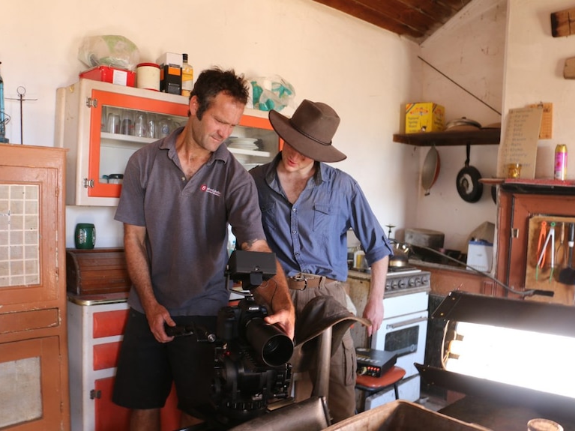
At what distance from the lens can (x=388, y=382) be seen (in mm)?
2436

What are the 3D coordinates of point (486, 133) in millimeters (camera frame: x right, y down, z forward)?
(1509, -624, 3770)

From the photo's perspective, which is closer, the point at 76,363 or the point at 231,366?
the point at 231,366

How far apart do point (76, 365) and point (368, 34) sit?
3284mm

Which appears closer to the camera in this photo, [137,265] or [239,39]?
[137,265]

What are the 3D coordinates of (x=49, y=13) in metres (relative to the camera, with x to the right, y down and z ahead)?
(-1.17, -0.99, 2.43)

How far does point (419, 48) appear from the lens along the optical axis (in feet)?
14.9

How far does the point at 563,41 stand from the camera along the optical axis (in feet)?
10.6

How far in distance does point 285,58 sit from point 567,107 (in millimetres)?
1884

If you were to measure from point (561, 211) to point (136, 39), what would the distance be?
278 cm

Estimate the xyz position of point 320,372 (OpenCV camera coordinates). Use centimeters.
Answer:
(10, 49, 155)

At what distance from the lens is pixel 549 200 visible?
3.22 m

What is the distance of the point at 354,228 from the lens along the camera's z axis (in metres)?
2.26

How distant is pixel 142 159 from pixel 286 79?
1905 millimetres

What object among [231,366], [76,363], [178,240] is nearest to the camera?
[231,366]

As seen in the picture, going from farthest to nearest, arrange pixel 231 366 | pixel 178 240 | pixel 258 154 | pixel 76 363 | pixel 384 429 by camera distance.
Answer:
pixel 258 154 > pixel 76 363 > pixel 178 240 > pixel 231 366 > pixel 384 429

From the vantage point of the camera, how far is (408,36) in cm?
442

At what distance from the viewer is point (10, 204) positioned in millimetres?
1944

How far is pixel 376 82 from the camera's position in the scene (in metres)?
4.19

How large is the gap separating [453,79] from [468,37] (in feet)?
1.16

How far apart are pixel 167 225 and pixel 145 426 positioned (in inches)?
30.8

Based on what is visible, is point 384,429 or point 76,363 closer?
point 384,429

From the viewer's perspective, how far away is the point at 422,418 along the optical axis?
850 millimetres
